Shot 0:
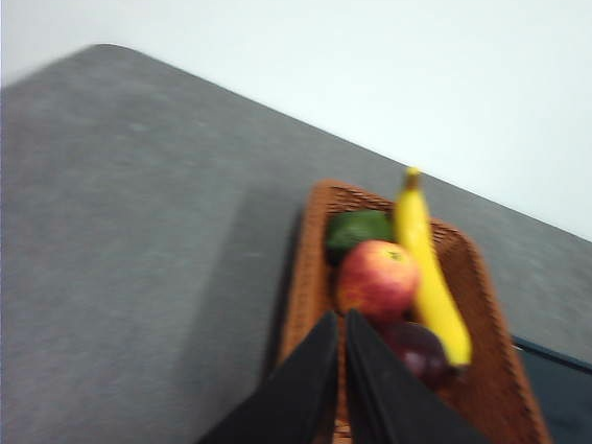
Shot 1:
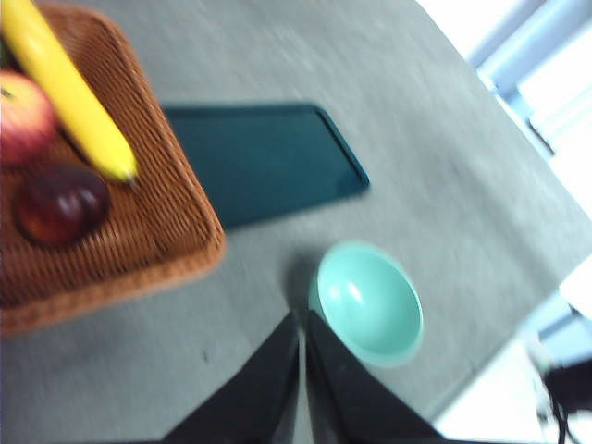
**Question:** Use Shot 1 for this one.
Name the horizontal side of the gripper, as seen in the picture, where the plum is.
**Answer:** left

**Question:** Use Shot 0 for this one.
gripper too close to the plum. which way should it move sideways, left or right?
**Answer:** left

